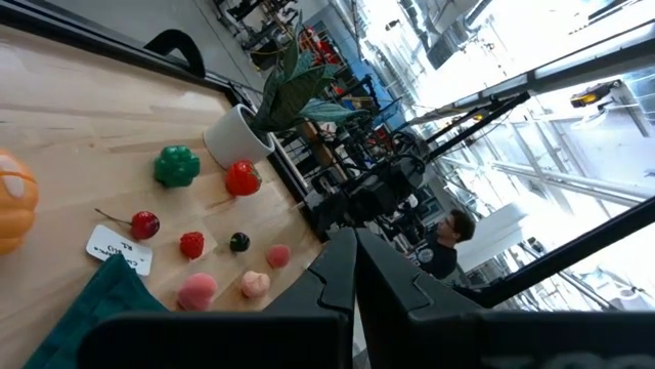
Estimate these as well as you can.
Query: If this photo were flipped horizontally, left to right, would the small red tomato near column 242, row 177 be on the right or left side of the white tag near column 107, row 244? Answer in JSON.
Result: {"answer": "left"}
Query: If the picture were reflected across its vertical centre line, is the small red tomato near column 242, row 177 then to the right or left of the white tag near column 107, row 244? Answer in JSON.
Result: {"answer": "left"}
